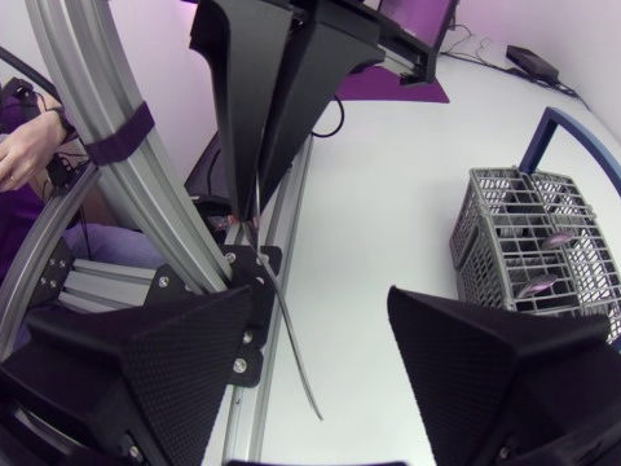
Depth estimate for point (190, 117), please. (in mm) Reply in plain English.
In camera coordinates, point (190, 117) has a depth of 1620 millimetres.
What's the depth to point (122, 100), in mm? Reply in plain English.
The depth of point (122, 100) is 113 millimetres.
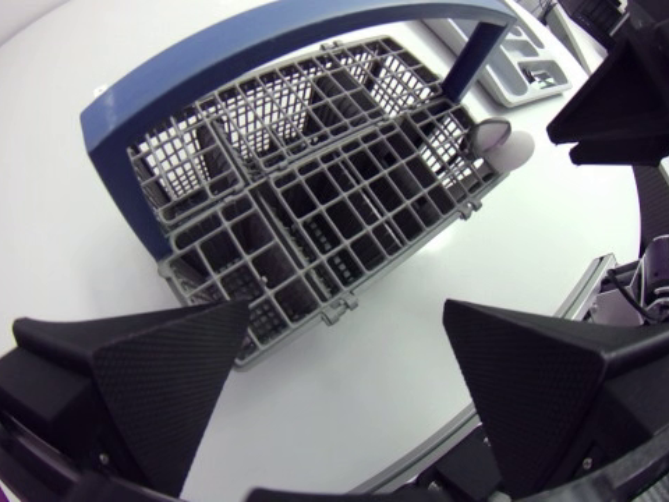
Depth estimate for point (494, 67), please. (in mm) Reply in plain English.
In camera coordinates, point (494, 67) has a depth of 408 millimetres.
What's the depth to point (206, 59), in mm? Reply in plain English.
The depth of point (206, 59) is 61 millimetres.
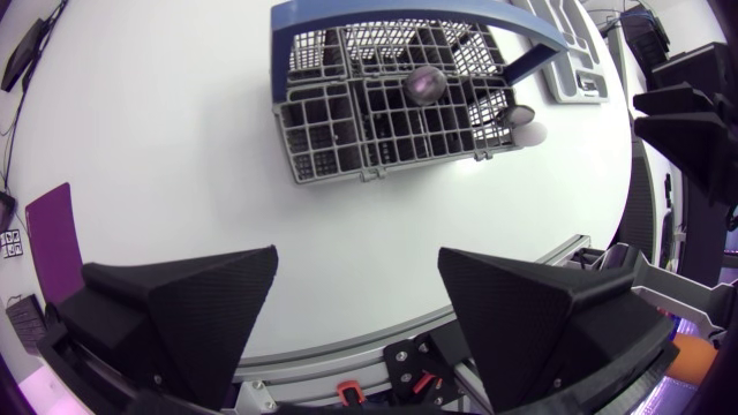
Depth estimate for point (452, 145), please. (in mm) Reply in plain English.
In camera coordinates, point (452, 145) has a depth of 208 millimetres.
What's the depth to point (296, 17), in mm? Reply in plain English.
The depth of point (296, 17) is 92 millimetres.
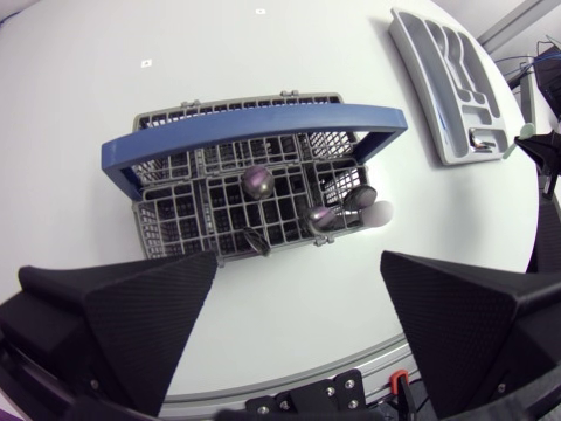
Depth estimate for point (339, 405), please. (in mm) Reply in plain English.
In camera coordinates, point (339, 405) has a depth of 286 millimetres.
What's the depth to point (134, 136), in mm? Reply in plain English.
The depth of point (134, 136) is 126 millimetres.
